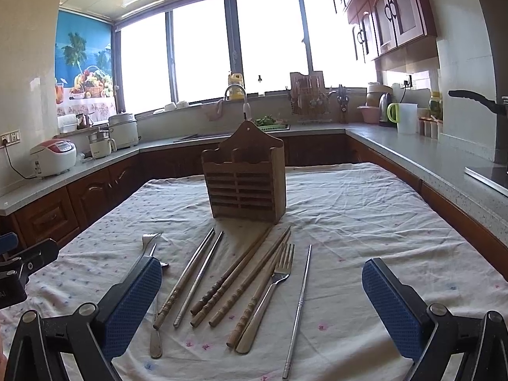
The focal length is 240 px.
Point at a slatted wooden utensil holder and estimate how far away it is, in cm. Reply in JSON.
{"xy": [245, 173], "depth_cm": 43.1}
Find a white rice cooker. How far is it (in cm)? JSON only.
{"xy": [123, 125], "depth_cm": 175.0}
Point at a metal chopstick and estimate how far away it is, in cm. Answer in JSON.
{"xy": [299, 306], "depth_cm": 24.2}
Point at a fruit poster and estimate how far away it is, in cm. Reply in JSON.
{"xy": [84, 85], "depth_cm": 163.5}
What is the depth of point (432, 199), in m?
0.46
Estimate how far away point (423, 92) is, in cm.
119.8
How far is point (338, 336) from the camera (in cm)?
19.3
